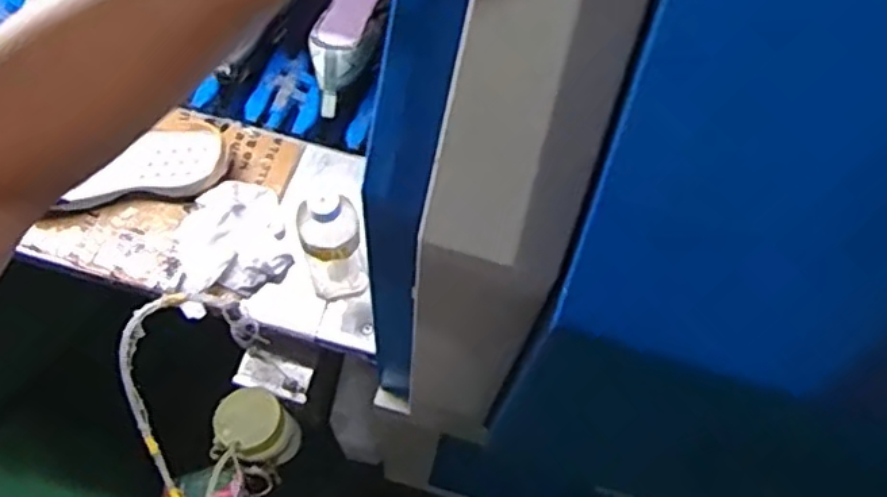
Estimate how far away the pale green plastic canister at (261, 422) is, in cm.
87.8
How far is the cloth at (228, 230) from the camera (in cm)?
88.5
